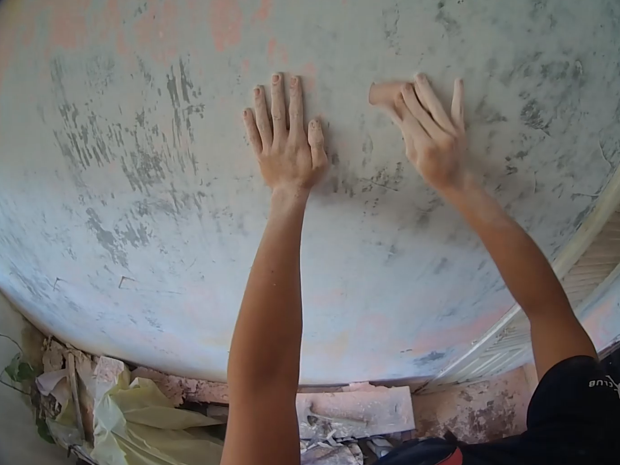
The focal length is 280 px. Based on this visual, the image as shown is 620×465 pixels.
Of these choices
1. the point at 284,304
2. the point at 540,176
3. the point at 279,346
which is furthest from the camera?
the point at 540,176

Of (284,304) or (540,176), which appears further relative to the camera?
(540,176)

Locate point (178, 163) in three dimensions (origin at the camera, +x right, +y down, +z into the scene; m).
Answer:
(-0.214, -0.109, 0.397)

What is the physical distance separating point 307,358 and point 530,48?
110.8 centimetres

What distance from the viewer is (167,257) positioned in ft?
1.850

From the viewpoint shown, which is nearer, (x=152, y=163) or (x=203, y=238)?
(x=152, y=163)

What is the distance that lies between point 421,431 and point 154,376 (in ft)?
5.740

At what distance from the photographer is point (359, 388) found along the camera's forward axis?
4.034ft

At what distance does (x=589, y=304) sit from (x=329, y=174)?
155.0cm

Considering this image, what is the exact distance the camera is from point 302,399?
1.195 metres

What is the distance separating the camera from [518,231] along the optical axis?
30.9 cm

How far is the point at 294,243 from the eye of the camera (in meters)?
0.352

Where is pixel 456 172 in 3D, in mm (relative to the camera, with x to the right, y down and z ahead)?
(193, -82, 326)

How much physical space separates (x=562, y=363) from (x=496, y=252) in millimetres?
192

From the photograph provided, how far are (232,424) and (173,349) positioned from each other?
39.26 inches

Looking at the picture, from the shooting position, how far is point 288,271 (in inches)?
12.87

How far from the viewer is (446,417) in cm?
145.3

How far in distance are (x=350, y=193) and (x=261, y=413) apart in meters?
0.348

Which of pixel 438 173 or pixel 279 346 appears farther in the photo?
pixel 438 173

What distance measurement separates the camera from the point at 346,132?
369 millimetres

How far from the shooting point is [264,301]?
282mm

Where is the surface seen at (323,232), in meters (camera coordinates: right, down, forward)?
(0.024, -0.001, 0.513)

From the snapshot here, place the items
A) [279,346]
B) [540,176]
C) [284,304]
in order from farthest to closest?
[540,176] > [284,304] > [279,346]
